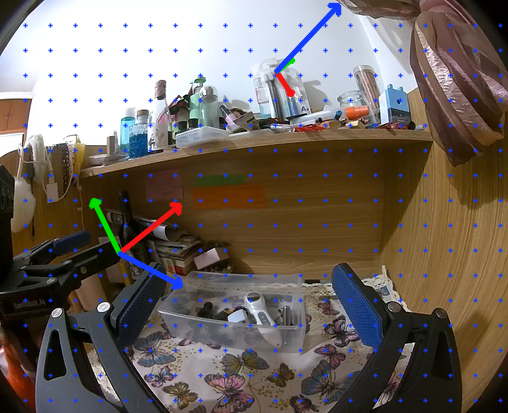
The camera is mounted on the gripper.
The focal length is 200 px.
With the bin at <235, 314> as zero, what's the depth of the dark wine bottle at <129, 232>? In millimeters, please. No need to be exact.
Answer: About 68 millimetres further away.
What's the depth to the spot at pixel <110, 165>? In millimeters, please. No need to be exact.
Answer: It's 335 millimetres away.
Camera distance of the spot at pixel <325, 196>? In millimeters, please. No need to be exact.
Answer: 460 millimetres from the camera.
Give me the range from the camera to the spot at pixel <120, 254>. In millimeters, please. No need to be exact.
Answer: The depth is 128 millimetres.
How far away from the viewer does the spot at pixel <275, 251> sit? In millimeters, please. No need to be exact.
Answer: I'd say 521 millimetres.
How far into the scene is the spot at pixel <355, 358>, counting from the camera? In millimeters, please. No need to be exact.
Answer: Its depth is about 217 millimetres.
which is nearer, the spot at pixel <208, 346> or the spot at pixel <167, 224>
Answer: Should be the spot at pixel <208, 346>.
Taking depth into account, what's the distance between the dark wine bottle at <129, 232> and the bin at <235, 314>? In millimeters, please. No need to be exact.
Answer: Estimated: 307 millimetres.
